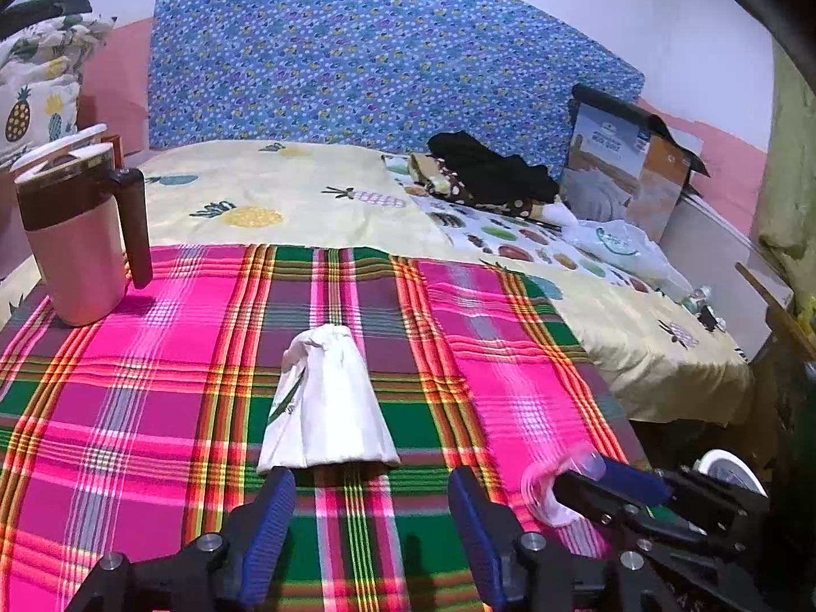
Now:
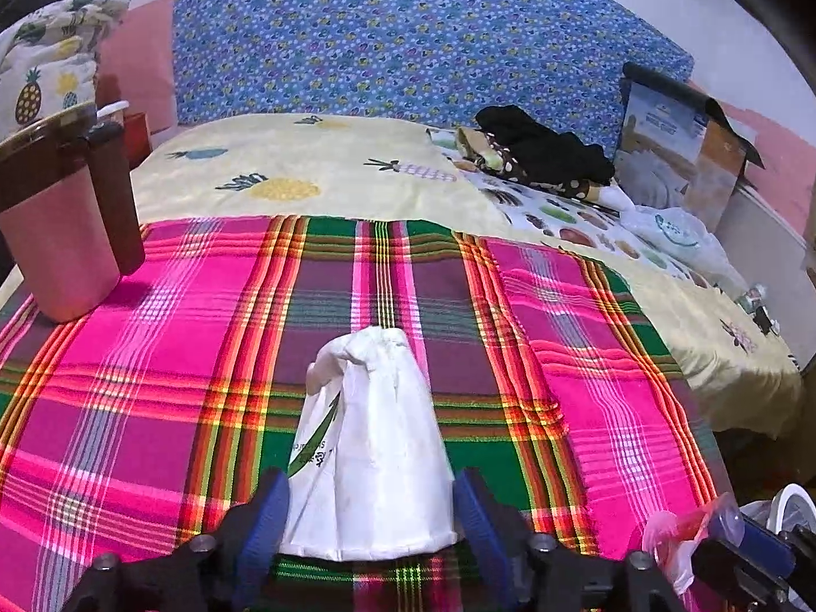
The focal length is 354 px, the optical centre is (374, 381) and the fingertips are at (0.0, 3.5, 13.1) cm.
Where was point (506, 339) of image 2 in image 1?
[426, 334]
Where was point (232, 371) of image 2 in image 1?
[225, 359]
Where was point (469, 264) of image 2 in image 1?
[400, 281]
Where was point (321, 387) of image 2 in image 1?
[292, 366]
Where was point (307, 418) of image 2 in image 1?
[281, 386]
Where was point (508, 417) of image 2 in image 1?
[425, 387]
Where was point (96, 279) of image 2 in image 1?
[111, 292]
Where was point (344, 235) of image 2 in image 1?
[304, 260]
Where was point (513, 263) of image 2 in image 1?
[439, 278]
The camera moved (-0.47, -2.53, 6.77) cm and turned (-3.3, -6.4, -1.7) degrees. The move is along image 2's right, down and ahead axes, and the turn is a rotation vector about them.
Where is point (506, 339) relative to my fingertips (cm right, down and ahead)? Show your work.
Match in image 1: (426, 334)
Lens distortion: too large to triangulate
Depth ≈ 19.4 cm
Right of the camera ≈ 7.7 cm
Down from the camera ≈ -2.5 cm
From the fingertips = (right, down, depth) - fingertips = (7.7, -2.5, 19.4) - (0.0, 3.5, 13.1) = (7.7, -6.0, 6.3) cm
Between the fingers? no
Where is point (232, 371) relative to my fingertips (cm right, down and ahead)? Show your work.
Match in image 1: (225, 359)
Lens distortion: too large to triangulate
Depth ≈ 16.0 cm
Right of the camera ≈ -6.9 cm
Down from the camera ≈ -0.5 cm
From the fingertips = (right, down, depth) - fingertips = (-6.9, -0.5, 16.0) - (0.0, 3.5, 13.1) = (-6.9, -4.0, 2.9) cm
Between the fingers? no
